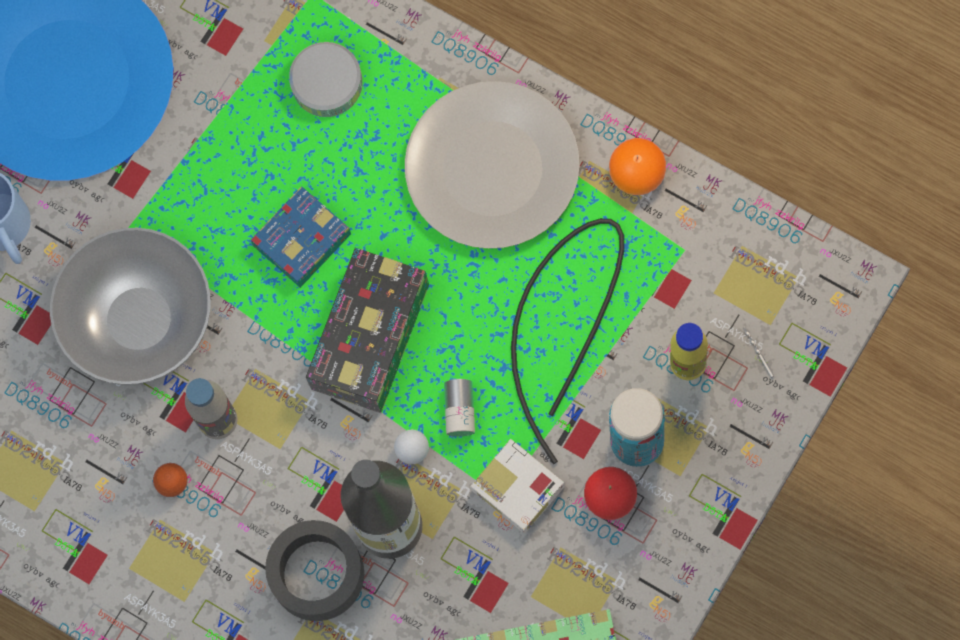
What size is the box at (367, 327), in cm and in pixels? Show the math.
True span: about 17.2 cm
Opposite edges: (341, 399), (393, 260)
Span in pixels = sqrt((393 - 341)^2 + (399 - 260)^2) = 148 px
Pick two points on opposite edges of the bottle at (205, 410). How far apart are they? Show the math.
True span: about 4.5 cm
Opposite edges: (193, 418), (227, 397)
Span in pixels = sqrt((227 - 193)^2 + (418 - 397)^2) = 40 px
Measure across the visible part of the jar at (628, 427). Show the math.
True span: about 6.1 cm
Opposite edges: (609, 427), (664, 427)
Span in pixels = 664 - 609 = 55 px
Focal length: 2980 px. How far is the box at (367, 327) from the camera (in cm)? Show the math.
Depth = focal length * true span / span in pixels = 2980 * 17.2 / 148 = 346.3 cm
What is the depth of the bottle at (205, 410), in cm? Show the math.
Depth = focal length * true span / span in pixels = 2980 * 4.5 / 40 = 335.2 cm
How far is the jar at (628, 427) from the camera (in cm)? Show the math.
Depth = focal length * true span / span in pixels = 2980 * 6.1 / 55 = 330.5 cm
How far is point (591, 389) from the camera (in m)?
3.45
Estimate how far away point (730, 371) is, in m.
3.44
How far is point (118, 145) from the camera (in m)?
3.54
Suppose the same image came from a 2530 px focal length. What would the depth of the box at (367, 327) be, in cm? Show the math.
Depth = focal length * true span / span in pixels = 2530 * 17.2 / 148 = 294.0 cm
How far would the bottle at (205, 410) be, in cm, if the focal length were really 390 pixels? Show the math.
Depth = focal length * true span / span in pixels = 390 * 4.5 / 40 = 43.9 cm
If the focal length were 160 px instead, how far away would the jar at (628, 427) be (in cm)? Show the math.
Depth = focal length * true span / span in pixels = 160 * 6.1 / 55 = 17.7 cm
